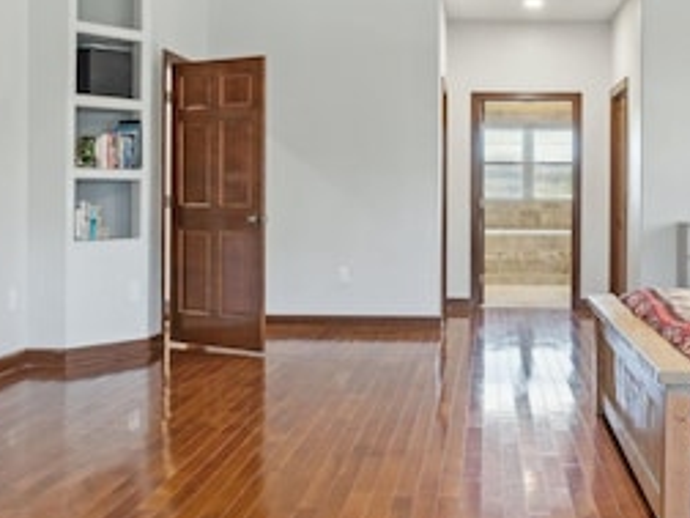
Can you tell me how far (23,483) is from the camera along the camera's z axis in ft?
12.6

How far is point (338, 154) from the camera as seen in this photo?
291 inches

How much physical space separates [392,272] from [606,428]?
3.28 meters

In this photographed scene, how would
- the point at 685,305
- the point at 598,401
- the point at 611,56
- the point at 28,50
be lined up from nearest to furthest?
the point at 685,305 < the point at 598,401 < the point at 28,50 < the point at 611,56

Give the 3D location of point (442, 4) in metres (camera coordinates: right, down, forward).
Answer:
(0.78, -2.05, 7.47)

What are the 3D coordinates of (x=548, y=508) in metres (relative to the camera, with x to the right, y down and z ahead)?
(0.72, 0.86, 3.32)

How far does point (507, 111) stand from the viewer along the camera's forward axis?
10.3 m

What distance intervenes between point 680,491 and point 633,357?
0.64m

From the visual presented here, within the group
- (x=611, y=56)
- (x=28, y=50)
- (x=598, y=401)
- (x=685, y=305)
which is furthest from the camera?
(x=611, y=56)

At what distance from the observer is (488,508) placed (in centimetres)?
335

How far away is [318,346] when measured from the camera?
682 centimetres

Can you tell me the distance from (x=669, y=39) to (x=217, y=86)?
10.5 feet

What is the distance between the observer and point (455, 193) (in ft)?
27.7

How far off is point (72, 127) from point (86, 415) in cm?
188

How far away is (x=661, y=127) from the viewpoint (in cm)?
647

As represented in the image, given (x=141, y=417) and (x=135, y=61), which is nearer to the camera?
(x=141, y=417)

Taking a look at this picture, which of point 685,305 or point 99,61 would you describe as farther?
point 99,61

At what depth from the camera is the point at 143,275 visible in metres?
6.42

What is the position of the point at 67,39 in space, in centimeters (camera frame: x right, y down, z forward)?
(-163, -132, 586)

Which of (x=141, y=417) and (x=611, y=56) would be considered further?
(x=611, y=56)

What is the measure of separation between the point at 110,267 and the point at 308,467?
2767 mm

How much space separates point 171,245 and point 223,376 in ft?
4.61

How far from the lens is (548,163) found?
33.8ft
